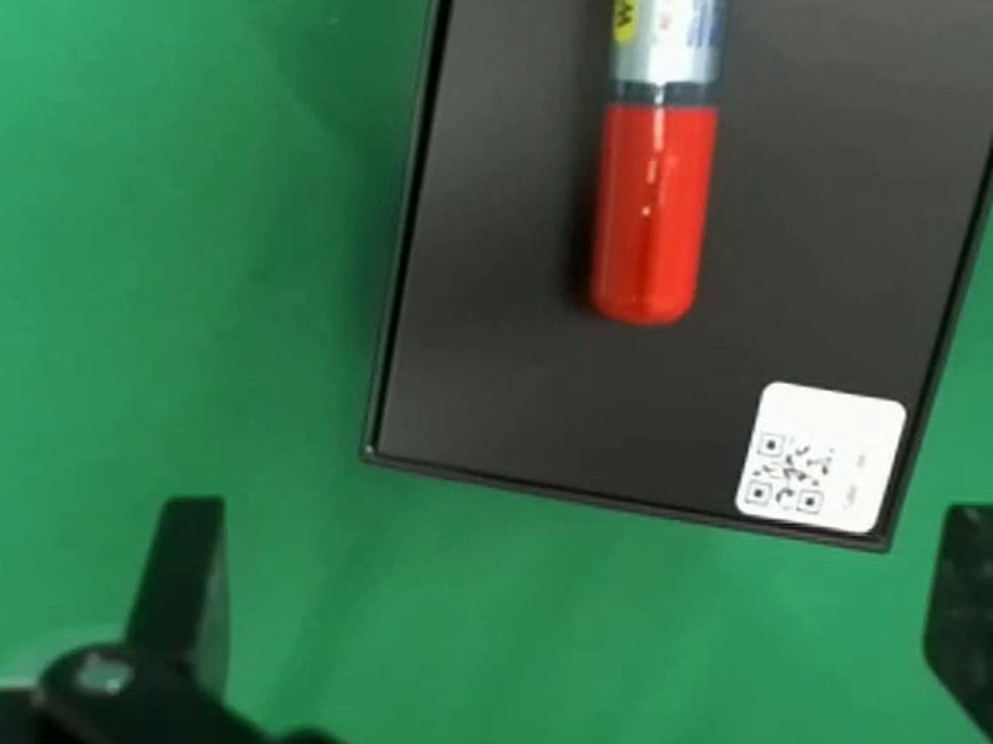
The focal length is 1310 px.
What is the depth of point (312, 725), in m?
0.350
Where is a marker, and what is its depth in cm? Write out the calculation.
Location: (667, 104)
Endpoints: (613, 29), (721, 38)
Span in pixels = √((721 - 613)² + (38 - 29)²) = 108 px
Actual span ≈ 1.7 cm
Distance = focal length × actual span / span in pixels = 1310 × 1.7 / 108 = 20.6 cm
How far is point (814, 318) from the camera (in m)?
0.232
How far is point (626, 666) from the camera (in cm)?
33.5
